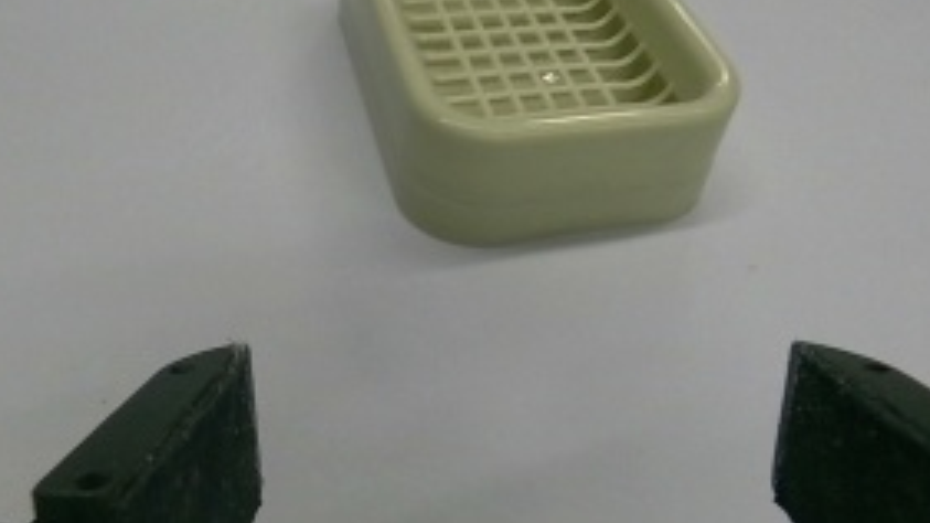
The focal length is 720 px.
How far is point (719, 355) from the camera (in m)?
0.167
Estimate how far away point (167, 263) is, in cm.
17.0
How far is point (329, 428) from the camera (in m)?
0.148
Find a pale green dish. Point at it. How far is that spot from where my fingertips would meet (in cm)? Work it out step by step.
Where the fingertips would meet: pixel (505, 392), depth ≈ 11.4 cm
Pale green dish: pixel (547, 77), depth ≈ 20.0 cm
Ahead = object depth − fingertip depth = 20.0 − 11.4 = 8.6 cm
Right of the fingertips ≈ 1.9 cm
Down from the fingertips ≈ -8.2 cm
Straight-line distance = √(ahead² + right² + down²) = √(8.6² + 1.9² + (-8.2)²) = 12.0 cm
